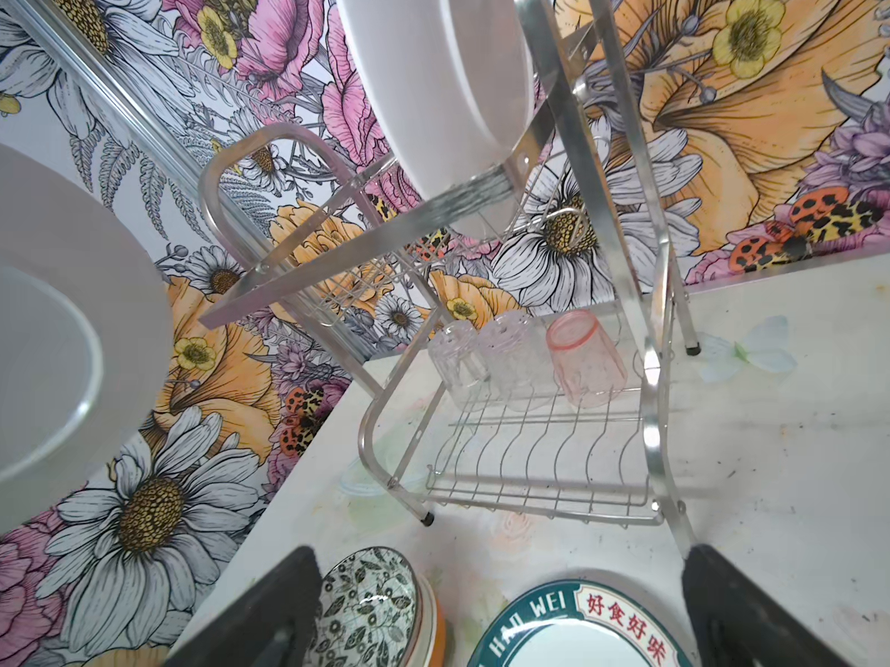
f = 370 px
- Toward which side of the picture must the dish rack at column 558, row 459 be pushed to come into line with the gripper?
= left
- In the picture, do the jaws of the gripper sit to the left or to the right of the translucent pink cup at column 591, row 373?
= left
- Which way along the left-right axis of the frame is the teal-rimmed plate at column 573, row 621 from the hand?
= right
